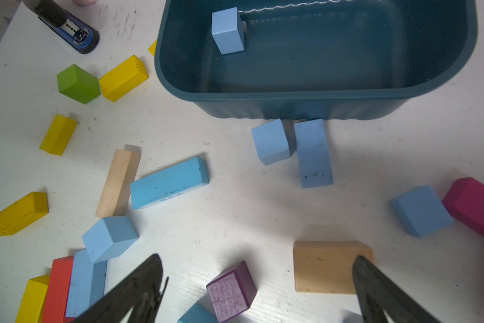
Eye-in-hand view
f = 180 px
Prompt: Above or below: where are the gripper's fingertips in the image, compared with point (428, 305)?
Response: The gripper's fingertips appear above point (428, 305) in the image.

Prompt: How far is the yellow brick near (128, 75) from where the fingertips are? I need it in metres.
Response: Distance is 0.273 metres.

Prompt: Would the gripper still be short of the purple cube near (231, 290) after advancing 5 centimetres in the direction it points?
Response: no

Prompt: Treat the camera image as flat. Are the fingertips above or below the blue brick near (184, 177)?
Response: In the camera image, the fingertips are below the blue brick near (184, 177).

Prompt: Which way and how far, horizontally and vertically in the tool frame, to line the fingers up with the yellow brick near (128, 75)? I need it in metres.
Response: The in-plane displacement from the gripper axis to the yellow brick near (128, 75) amounts to 0.173 metres left and 0.076 metres up.

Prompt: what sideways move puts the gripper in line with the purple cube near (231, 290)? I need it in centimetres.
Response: Roughly 2.3 centimetres left for the purple cube near (231, 290).

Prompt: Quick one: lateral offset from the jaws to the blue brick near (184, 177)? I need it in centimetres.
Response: Just about 8.0 centimetres left.

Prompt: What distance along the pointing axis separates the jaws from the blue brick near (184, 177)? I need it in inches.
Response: 4.1 inches or so.

